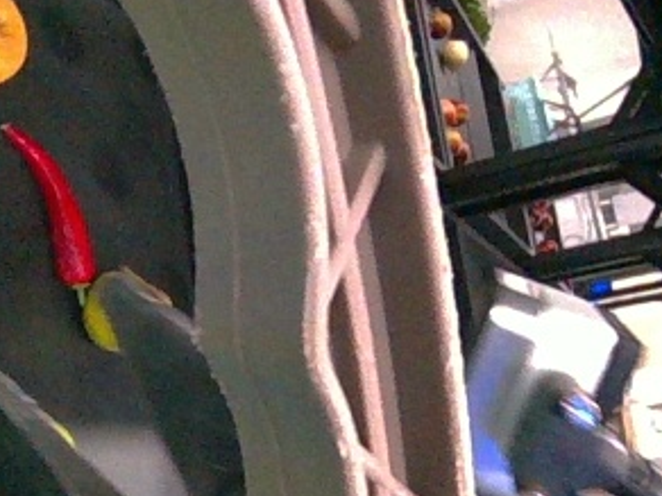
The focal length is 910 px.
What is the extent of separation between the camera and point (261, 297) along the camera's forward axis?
0.204 feet

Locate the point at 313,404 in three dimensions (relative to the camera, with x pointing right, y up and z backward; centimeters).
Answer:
(-0.1, -1.1, -6.1)

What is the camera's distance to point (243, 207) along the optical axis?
2.46 inches

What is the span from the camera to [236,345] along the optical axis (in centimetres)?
6.3

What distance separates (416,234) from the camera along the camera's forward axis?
2.57 inches

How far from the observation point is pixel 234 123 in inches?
2.46

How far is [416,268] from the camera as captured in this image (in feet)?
0.215

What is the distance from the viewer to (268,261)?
2.44 inches

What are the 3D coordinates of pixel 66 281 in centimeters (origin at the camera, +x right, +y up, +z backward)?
(-22.9, -3.0, -76.8)

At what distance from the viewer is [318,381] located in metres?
0.060

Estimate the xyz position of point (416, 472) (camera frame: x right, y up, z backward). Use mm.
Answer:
(6, -16, -65)

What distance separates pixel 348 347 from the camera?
0.064m
